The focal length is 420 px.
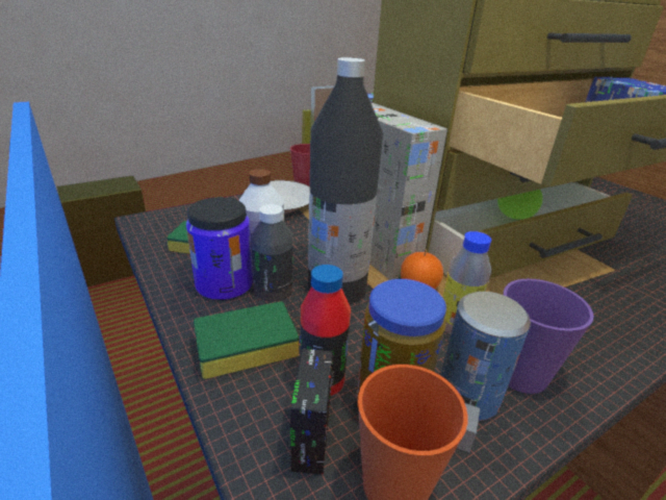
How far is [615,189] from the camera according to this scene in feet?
3.381

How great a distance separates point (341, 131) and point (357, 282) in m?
0.209

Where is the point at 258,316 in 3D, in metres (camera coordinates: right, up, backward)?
(-0.091, -0.081, -0.513)

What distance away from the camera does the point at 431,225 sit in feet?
2.129

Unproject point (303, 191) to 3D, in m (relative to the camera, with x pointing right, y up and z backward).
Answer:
(-0.063, 0.125, -0.890)

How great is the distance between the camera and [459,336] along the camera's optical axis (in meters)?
0.401

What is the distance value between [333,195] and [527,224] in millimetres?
317

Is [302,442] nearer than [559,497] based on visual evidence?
Yes

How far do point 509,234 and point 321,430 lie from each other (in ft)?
1.380

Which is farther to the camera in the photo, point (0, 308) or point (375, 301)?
point (375, 301)

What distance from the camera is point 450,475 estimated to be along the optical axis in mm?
383

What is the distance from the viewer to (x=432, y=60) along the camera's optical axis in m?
0.573

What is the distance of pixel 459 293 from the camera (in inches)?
20.22

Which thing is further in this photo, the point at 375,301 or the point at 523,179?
the point at 523,179

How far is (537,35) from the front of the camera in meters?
0.555

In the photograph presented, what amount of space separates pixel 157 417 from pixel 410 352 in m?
1.420

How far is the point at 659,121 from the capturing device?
0.512 m
